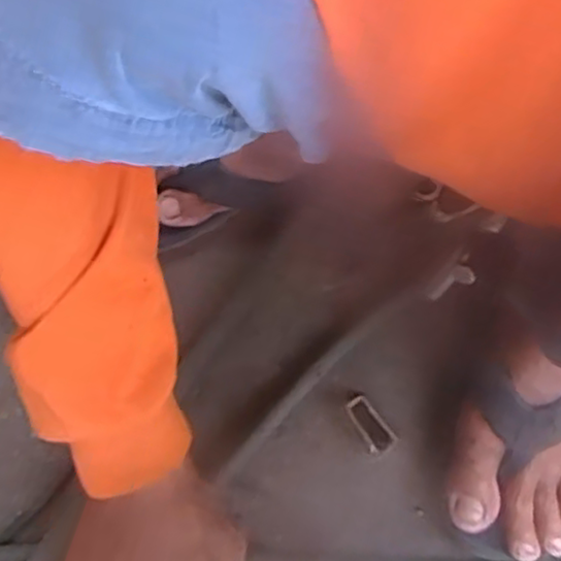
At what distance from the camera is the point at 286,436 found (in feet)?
1.689

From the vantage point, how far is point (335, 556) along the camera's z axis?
49.6 centimetres

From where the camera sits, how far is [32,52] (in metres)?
0.181

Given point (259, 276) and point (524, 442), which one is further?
point (259, 276)

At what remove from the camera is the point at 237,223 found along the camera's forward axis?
0.547 m

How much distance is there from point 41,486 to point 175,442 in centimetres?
16.9

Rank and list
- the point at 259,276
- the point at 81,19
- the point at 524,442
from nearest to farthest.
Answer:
the point at 81,19, the point at 524,442, the point at 259,276

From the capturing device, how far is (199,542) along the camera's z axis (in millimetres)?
406

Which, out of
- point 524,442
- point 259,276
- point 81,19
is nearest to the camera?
point 81,19

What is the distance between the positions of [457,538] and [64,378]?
0.286 m

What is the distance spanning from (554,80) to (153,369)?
0.850 ft

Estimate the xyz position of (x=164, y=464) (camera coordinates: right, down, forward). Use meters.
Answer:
(-0.061, 0.093, 0.393)

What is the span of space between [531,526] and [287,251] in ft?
0.786

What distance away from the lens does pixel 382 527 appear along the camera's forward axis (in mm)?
503

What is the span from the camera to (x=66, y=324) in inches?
13.84

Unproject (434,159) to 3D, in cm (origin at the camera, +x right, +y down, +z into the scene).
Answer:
(5.4, -4.3, 25.0)

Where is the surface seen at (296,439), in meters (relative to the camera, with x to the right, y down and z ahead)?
(0.010, 0.105, 0.514)

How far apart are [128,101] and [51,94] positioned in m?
0.021

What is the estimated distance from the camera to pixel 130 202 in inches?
13.90

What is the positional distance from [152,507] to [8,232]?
0.552ft

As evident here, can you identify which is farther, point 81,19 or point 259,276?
point 259,276

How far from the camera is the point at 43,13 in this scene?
17.4 cm
